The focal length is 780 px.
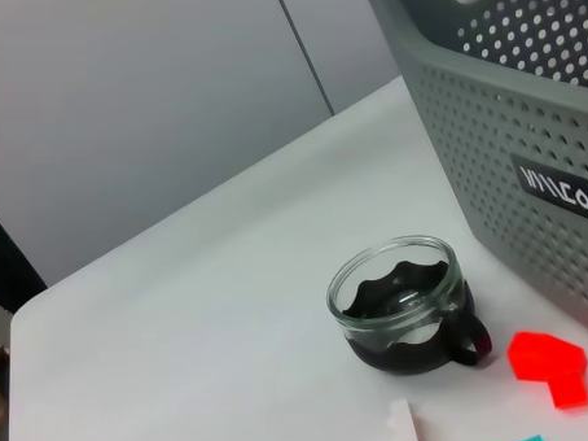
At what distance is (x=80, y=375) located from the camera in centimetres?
59.7

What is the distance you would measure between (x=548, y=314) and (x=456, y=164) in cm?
9.5

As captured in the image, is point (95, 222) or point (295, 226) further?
point (95, 222)

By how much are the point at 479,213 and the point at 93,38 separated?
51.1 centimetres

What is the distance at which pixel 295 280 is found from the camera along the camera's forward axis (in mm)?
569

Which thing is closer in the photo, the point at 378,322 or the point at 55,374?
the point at 378,322

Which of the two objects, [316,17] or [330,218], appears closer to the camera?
[330,218]

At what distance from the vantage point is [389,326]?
0.420 m

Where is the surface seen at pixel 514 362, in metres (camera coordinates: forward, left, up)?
(0.400, -0.110, -0.071)

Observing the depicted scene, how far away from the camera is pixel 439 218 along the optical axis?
0.553 metres

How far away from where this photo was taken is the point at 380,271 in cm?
48.5

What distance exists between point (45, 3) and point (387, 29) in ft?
1.611

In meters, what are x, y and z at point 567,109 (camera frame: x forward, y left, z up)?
(0.286, -0.097, 0.039)

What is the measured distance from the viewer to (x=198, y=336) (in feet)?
1.859

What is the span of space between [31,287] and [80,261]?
1.151 feet

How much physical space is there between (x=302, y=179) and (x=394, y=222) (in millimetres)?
146

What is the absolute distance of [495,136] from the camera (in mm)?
367

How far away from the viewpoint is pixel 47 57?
0.810m

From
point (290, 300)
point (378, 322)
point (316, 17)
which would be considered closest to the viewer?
point (378, 322)

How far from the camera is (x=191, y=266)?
660 mm

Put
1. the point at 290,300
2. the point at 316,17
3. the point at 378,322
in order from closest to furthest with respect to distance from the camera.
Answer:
the point at 378,322 < the point at 290,300 < the point at 316,17

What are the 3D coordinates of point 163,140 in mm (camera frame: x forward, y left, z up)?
(873, 146, 89)

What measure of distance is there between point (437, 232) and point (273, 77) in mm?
386
